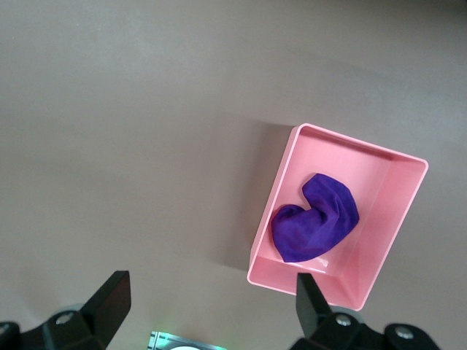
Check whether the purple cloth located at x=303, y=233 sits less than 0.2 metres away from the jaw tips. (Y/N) N
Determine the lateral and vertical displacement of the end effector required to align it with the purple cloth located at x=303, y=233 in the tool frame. right 0.155 metres, down 0.106 metres
